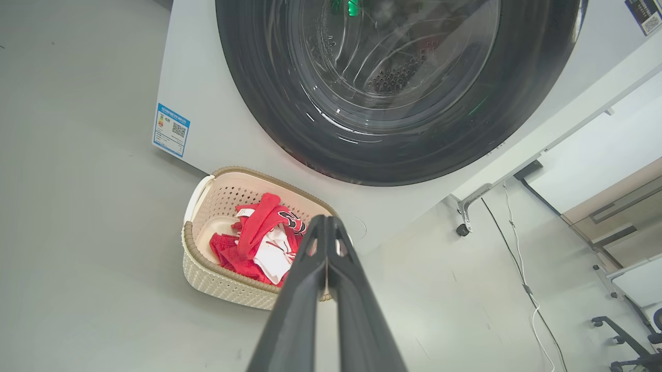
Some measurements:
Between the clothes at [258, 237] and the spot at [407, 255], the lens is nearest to the clothes at [258, 237].
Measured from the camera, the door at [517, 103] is fourteen inches away.
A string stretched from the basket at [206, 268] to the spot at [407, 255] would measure thirty inches.
